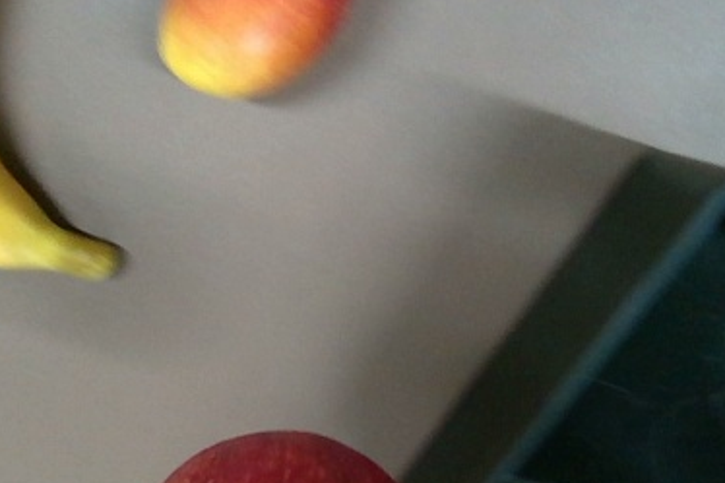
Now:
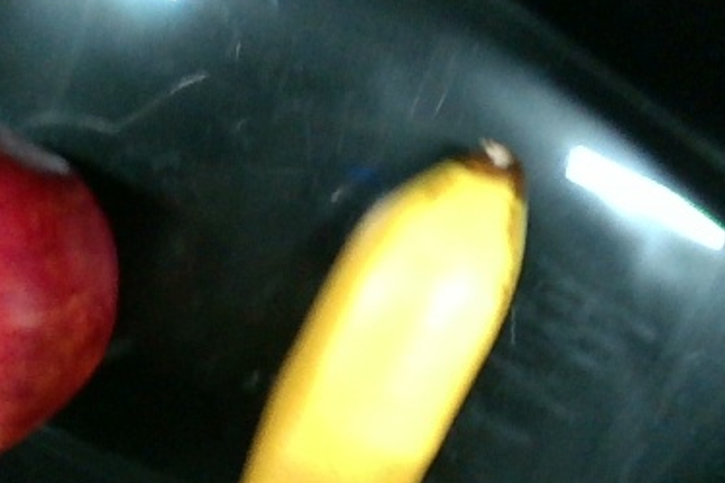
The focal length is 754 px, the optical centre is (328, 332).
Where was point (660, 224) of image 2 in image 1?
out of view
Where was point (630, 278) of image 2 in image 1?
out of view
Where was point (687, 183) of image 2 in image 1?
out of view
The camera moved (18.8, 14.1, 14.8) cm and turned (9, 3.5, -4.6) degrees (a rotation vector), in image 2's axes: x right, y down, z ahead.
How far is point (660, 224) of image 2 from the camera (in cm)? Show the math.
Match in image 1: out of view, so can't triangulate
Depth ≈ 17.6 cm
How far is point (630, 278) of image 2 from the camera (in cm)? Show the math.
Match in image 1: out of view, so can't triangulate
Depth ≈ 17.9 cm
